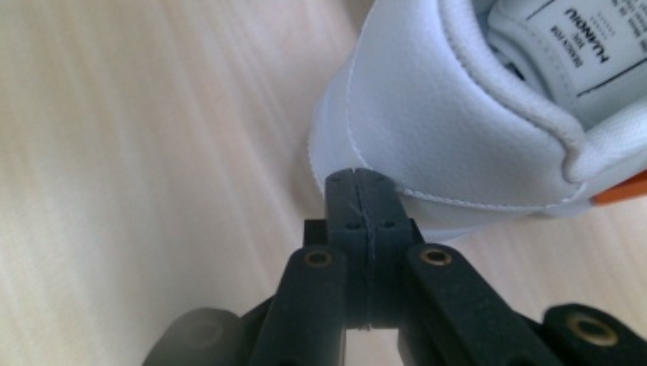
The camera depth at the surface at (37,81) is 17.5 cm.
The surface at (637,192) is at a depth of 17.2 cm.
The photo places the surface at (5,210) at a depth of 16.6 cm.
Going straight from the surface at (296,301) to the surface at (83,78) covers 17.7 cm.
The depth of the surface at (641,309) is 19.0 cm.
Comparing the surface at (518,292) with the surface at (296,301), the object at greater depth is the surface at (518,292).
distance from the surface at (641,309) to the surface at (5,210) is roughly 31.6 cm
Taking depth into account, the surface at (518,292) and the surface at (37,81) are 26.0 cm apart.
